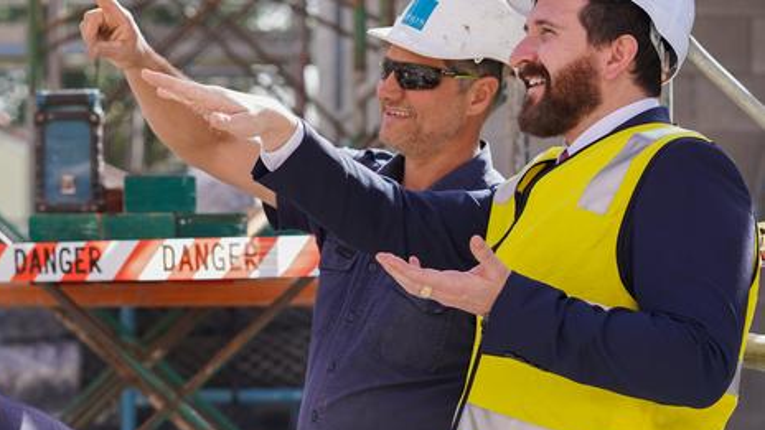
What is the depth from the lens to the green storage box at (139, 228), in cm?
1097.7
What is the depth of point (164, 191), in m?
11.11
